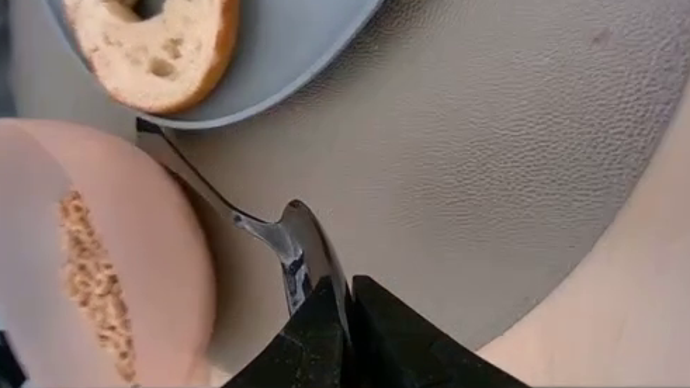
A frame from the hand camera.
What's the range from the camera to the point at column 503, row 16? (in cm) Return JSON. Answer: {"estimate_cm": 13.8}
What's the range from the camera to the point at column 363, row 65? (in cm) Return JSON. Answer: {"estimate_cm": 16.5}
What's the range from the camera to the point at column 492, row 44? (in cm) Return JSON. Answer: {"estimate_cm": 14.1}
What's the range from the camera to the point at column 537, row 35? (in cm) Return JSON. Answer: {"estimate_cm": 13.5}
What's the range from the camera to the point at column 153, row 83? (in cm) Return JSON. Answer: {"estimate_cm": 18.9}
